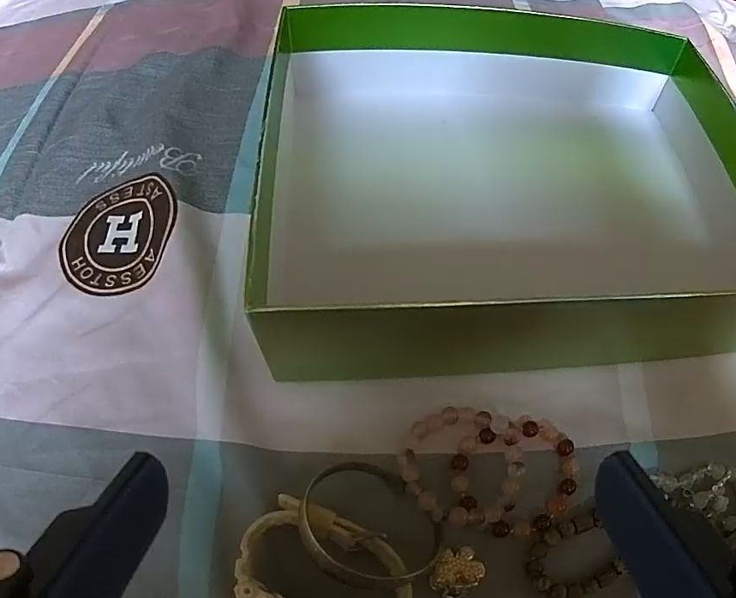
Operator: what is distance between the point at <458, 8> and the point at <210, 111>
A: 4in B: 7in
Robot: B
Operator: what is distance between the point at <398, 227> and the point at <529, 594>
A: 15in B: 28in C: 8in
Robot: C
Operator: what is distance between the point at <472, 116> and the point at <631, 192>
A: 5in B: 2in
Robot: A
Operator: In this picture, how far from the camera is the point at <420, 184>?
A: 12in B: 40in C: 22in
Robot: A
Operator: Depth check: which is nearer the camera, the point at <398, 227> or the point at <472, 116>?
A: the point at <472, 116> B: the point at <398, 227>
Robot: B
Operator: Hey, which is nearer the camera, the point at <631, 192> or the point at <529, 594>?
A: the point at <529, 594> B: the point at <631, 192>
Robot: A
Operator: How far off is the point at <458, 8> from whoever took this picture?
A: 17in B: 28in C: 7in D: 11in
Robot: D
